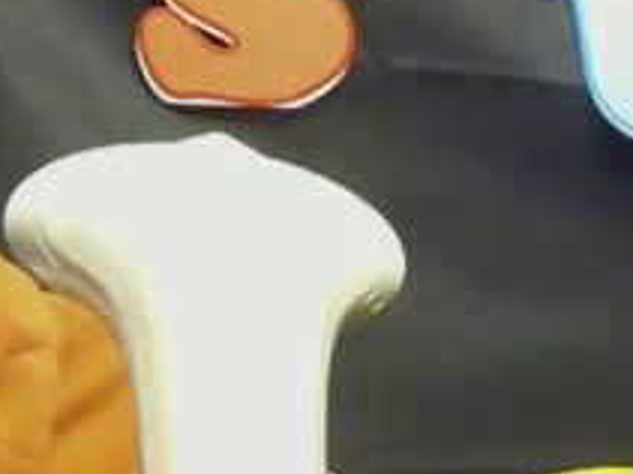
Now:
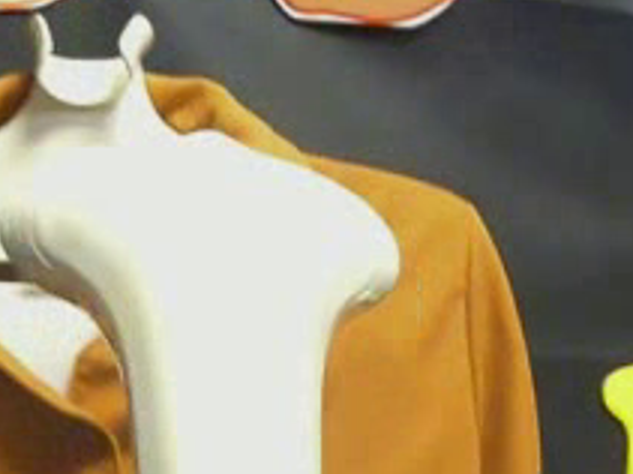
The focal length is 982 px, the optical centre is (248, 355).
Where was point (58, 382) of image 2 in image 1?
out of view
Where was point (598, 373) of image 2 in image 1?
out of view
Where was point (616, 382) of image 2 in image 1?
out of view
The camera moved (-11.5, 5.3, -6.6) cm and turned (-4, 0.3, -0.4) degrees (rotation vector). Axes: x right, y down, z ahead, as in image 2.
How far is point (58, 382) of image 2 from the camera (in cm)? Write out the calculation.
Same point in image 1: out of view, so can't triangulate
Depth: about 41.5 cm
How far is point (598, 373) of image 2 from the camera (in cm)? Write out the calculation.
Same point in image 1: out of view, so can't triangulate
Depth: about 90.2 cm
